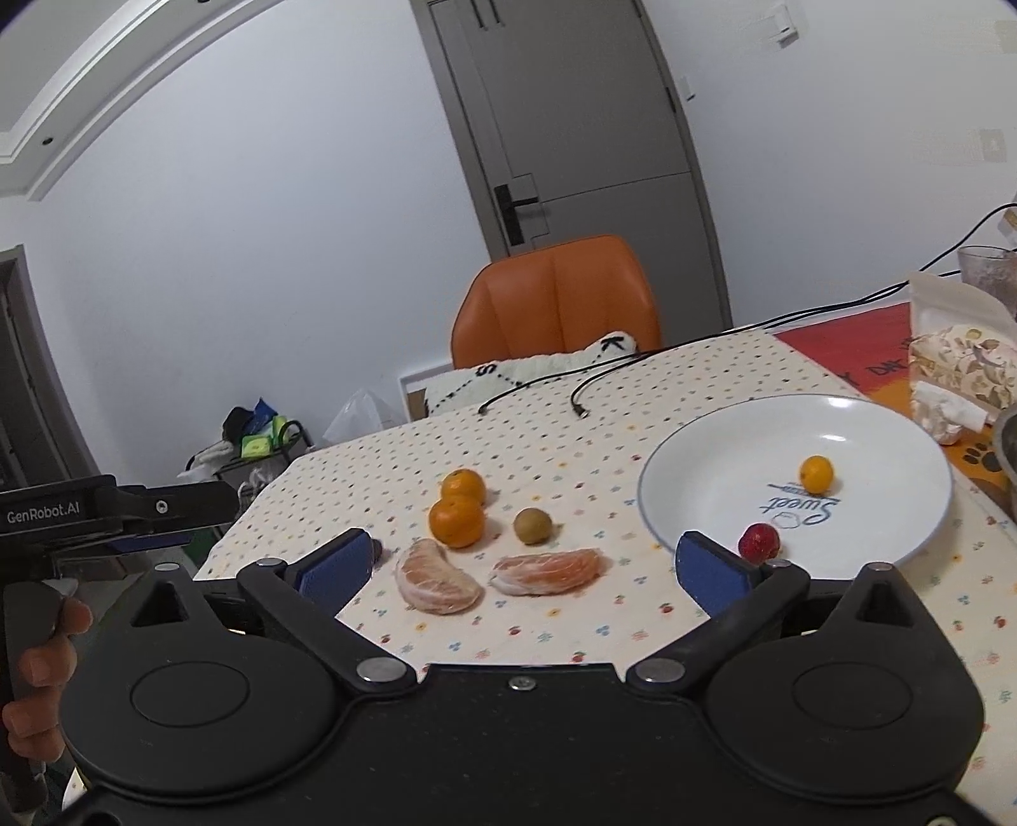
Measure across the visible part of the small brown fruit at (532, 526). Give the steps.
Physical size ≈ 2.8 cm
Edge pixels: (514, 531), (552, 522)
Size in pixels = √((552 − 514)² + (531 − 522)²) = 39 px
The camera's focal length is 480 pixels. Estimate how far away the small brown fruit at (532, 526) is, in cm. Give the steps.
Distance = focal length × physical size / size in pixels = 480 × 2.8 / 39 = 34.5 cm
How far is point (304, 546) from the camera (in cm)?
42.4
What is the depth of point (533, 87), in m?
1.484
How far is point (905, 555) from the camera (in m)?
0.165
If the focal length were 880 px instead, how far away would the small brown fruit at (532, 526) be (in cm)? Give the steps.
Distance = focal length × physical size / size in pixels = 880 × 2.8 / 39 = 63.2 cm
